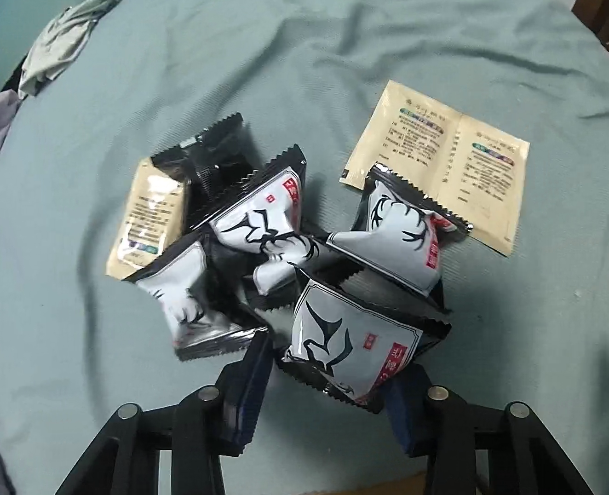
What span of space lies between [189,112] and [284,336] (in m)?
0.155

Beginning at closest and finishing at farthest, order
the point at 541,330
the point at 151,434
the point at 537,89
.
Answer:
the point at 151,434
the point at 541,330
the point at 537,89

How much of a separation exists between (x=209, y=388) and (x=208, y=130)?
134mm

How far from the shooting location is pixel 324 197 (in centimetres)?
14.0

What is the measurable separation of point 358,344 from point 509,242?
0.100 m

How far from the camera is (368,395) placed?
86 millimetres

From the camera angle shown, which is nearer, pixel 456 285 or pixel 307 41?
pixel 456 285

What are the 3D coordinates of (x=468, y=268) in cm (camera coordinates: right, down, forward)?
(7.9, 1.0, 12.1)

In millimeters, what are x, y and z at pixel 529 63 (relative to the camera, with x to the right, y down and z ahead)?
(174, -153, 136)

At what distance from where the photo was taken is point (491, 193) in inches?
4.87

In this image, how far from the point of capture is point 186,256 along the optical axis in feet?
0.385

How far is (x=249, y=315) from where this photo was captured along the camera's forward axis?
122 mm

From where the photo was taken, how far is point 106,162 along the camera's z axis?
0.575 ft

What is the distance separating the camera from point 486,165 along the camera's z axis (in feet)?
0.418

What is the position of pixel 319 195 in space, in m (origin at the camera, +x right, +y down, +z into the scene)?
(0.008, -0.026, 0.140)

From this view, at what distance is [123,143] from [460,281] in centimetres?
24.1

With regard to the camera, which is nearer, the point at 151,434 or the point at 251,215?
the point at 151,434

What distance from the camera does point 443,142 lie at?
13.5 centimetres

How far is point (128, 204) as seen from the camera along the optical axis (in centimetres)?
15.1

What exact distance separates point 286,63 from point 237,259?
13.5 cm

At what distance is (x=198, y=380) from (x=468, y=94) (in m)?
0.231

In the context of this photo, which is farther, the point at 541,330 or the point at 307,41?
the point at 307,41

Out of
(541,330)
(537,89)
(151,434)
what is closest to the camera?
(151,434)
